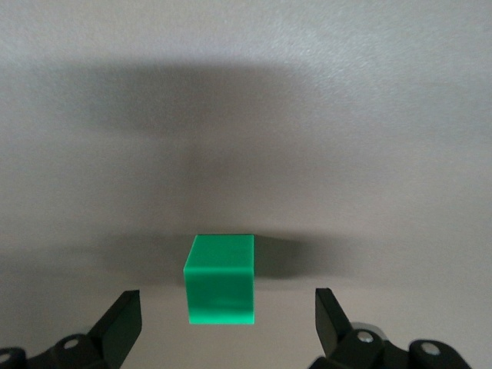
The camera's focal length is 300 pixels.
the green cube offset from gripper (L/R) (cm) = 0.3 left
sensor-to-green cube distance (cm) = 14.5
